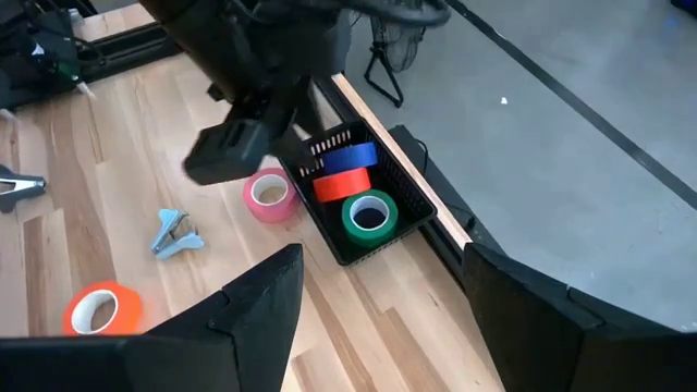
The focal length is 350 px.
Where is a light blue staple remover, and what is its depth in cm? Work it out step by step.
Location: (172, 235)
Endpoints: (166, 210), (179, 251)
Size in pixels = √((179 − 166)² + (251 − 210)²) = 43 px
Real size ≈ 4.8 cm
Distance = focal length × real size ÷ size in pixels = 350 × 4.8 ÷ 43 = 39.1 cm
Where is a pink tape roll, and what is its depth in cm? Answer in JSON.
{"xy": [268, 196], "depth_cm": 43.0}
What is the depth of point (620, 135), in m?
1.538
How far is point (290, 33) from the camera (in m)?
0.220
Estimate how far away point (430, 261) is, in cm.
38.2
